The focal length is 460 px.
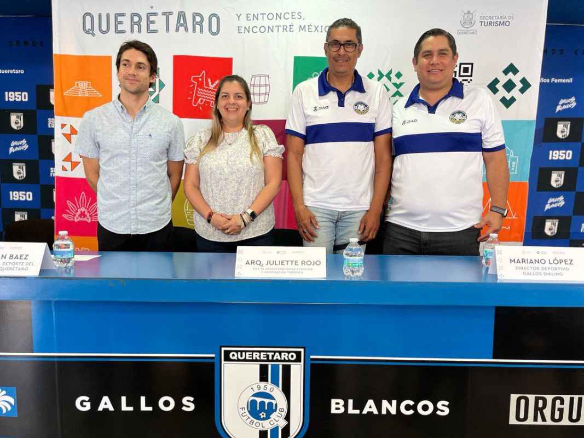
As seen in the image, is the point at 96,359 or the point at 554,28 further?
the point at 554,28

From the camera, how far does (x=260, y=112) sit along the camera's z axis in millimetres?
2797

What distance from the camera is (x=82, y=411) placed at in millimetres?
1306

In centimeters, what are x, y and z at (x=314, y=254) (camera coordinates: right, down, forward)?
(6, 10, 129)

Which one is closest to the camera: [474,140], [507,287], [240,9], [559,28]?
[507,287]

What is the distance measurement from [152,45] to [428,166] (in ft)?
5.99

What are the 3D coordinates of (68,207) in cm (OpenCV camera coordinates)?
(-141, -7, 293)

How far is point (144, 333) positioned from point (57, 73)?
6.99 ft

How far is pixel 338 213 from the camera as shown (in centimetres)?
209

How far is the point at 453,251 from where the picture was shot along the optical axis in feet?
6.38

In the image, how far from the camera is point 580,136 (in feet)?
11.2

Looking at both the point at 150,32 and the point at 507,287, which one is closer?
the point at 507,287

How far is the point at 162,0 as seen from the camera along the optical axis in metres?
2.70

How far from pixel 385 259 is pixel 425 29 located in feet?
5.87

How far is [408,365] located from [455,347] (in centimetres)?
14

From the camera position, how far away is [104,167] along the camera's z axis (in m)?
2.07

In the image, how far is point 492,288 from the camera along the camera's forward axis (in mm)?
1203

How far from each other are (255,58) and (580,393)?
230cm

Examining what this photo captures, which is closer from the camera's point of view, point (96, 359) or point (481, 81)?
point (96, 359)

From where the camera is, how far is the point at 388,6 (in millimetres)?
2674

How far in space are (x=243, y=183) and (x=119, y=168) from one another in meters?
0.56

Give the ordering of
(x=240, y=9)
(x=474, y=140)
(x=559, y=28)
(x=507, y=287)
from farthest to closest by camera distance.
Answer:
(x=559, y=28) > (x=240, y=9) > (x=474, y=140) > (x=507, y=287)

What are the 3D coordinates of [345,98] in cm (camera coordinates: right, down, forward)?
(24, -54, 208)
